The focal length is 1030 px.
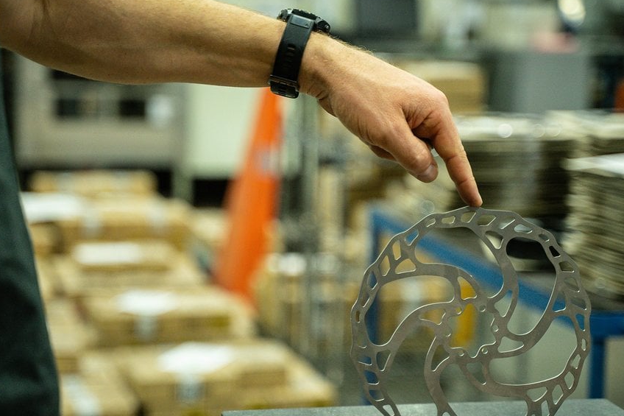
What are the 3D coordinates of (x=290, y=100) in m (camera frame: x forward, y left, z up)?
(5.49, 0.12, 0.57)

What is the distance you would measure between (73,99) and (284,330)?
3.53m

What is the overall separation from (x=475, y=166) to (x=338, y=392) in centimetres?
171

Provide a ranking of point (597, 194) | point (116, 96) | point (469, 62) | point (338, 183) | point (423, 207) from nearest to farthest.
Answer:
point (597, 194) < point (423, 207) < point (338, 183) < point (469, 62) < point (116, 96)

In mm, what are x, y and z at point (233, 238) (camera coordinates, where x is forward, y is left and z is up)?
(5070, 388, -153)

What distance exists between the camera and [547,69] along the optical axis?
507cm

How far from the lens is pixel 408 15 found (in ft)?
24.5

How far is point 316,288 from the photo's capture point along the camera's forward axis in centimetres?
443

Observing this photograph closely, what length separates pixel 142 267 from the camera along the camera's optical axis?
154 inches

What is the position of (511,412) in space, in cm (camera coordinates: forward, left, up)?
(126, -24, -25)

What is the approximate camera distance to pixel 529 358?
3694mm

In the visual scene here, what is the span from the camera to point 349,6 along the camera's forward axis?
26.5 feet

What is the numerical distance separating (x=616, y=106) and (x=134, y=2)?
430cm

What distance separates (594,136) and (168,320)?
1527mm

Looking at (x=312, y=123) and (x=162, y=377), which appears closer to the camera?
(x=162, y=377)

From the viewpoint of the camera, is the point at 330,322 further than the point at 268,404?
Yes

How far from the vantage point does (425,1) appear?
823cm

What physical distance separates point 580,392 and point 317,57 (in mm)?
2074

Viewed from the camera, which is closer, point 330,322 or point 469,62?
point 330,322

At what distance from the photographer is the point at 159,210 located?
4.39 meters

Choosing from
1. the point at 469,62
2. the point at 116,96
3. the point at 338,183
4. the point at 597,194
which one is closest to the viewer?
the point at 597,194

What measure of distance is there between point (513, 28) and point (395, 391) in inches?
108

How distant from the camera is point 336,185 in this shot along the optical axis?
4607mm
